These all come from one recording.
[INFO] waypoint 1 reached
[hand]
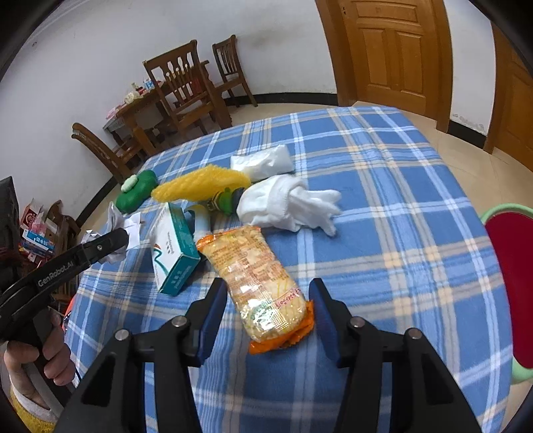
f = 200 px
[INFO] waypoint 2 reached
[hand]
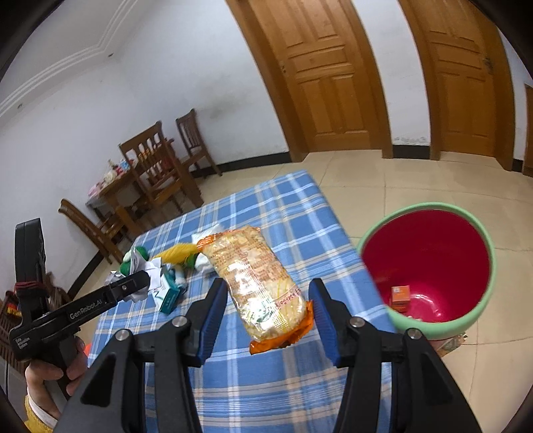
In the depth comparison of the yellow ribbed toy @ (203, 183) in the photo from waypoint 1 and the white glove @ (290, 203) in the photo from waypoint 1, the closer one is the white glove.
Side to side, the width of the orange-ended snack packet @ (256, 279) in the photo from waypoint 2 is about 3.5 centimeters.
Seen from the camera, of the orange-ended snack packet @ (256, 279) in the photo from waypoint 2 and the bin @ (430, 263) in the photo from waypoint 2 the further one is the bin.
